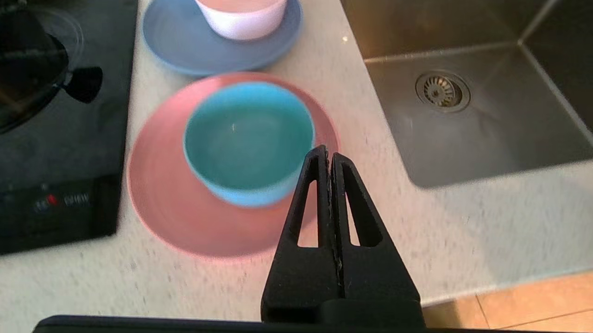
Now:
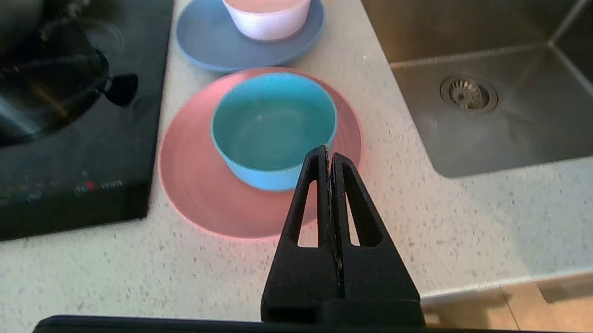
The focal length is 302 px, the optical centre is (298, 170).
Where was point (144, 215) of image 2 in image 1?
[114, 232]
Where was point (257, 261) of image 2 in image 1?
[234, 278]
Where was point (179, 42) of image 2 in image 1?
[146, 40]
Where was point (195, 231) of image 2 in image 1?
[169, 248]
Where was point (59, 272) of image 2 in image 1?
[20, 297]
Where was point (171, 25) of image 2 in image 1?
[137, 19]
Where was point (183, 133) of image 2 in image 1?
[153, 144]
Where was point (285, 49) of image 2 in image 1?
[260, 51]
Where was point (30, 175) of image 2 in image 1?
out of view
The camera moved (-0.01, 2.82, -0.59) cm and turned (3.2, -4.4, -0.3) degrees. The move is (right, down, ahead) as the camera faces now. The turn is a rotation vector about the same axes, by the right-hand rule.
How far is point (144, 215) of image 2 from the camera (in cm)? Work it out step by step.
Same point in image 1: (114, 232)
Lens distortion: small
Without the rotation = (114, 232) rotated by (-3.2, 4.4, 0.3) degrees = (142, 246)
Shift in y = 246 - 215 = 31 px
Pixels from centre = 246 - 170 = 76 px
Depth = (focal length * move down - pixels from centre * move ahead) / shift = (302 * 2.82 - 76 * (-0.59)) / 31 = (851.64 - (-44.84)) / 31 = 896.48 / 31 = 28.9 cm
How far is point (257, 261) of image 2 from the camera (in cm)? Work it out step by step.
Same point in image 1: (234, 278)
Lens distortion: small
Without the rotation = (234, 278) rotated by (-3.2, 4.4, 0.3) degrees = (256, 296)
Shift in y = 296 - 261 = 35 px
Pixels from centre = 296 - 170 = 126 px
Depth = (focal length * move down - pixels from centre * move ahead) / shift = (302 * 2.82 - 126 * (-0.59)) / 35 = (851.64 - (-74.34)) / 35 = 925.98 / 35 = 26.5 cm
